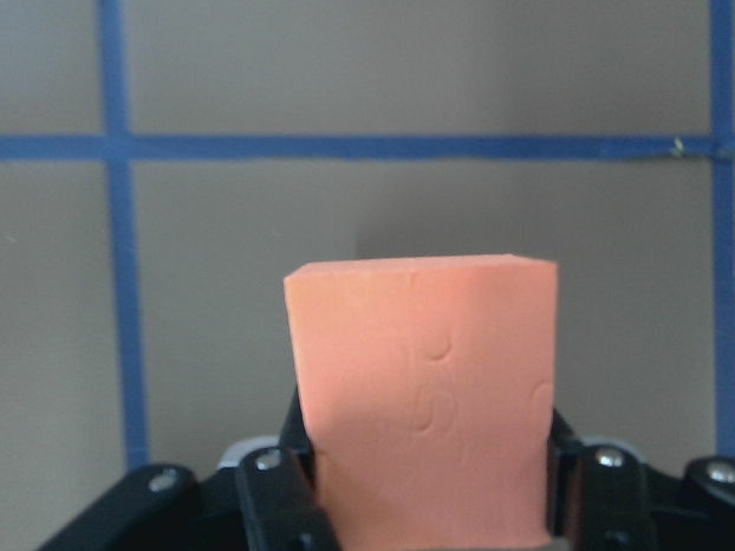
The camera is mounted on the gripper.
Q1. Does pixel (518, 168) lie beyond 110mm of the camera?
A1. Yes

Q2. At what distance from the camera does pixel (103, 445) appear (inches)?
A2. 8.9in

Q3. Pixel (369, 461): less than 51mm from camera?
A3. No

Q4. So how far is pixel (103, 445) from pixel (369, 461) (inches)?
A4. 5.9in

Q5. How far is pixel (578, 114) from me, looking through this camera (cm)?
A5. 22.7cm

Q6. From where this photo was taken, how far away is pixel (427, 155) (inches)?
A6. 8.9in

